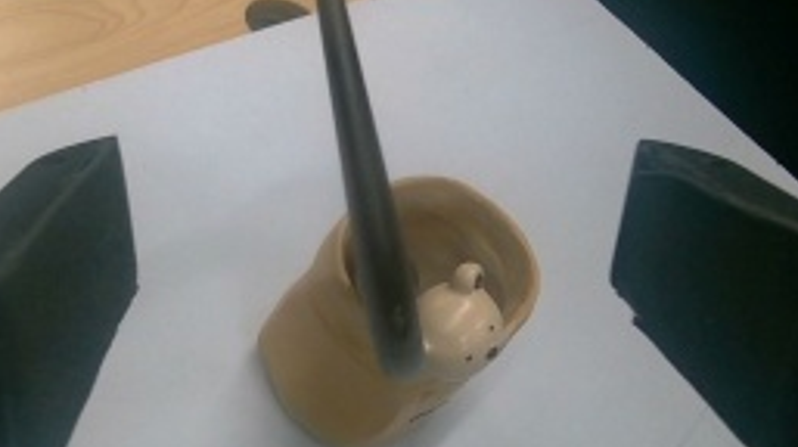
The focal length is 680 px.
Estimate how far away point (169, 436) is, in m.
0.240
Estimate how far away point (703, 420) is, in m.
0.325
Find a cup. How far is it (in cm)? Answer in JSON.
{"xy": [358, 370], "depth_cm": 21.4}
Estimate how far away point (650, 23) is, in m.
0.625
